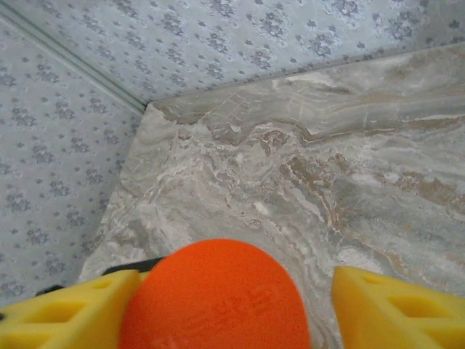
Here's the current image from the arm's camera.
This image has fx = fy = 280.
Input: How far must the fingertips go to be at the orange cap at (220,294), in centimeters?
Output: The orange cap at (220,294) is 1.8 cm away.
